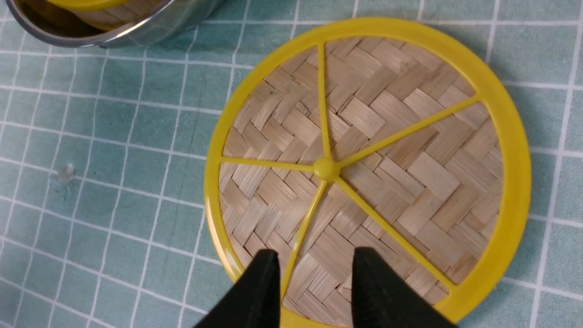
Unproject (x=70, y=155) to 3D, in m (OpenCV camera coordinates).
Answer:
(-0.227, -0.016, 0.410)

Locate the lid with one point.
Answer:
[387,136]

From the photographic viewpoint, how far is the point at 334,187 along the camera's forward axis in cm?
25.5

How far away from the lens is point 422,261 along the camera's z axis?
0.236 metres

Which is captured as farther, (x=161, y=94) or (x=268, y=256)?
(x=161, y=94)

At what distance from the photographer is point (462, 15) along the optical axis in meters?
0.272

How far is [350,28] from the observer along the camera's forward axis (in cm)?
28.5

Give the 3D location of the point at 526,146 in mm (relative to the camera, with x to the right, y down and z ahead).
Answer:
(126, -14, 231)

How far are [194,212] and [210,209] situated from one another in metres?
0.035

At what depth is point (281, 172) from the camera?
27.5 centimetres

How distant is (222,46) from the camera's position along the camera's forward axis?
34.9 centimetres

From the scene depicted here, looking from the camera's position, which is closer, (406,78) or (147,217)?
(406,78)

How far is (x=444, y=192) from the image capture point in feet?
0.781

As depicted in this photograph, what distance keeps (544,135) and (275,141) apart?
0.542 ft

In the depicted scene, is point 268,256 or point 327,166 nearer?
point 268,256

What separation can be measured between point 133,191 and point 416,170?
251mm

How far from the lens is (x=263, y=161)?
285 mm

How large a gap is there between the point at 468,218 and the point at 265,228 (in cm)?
12.8
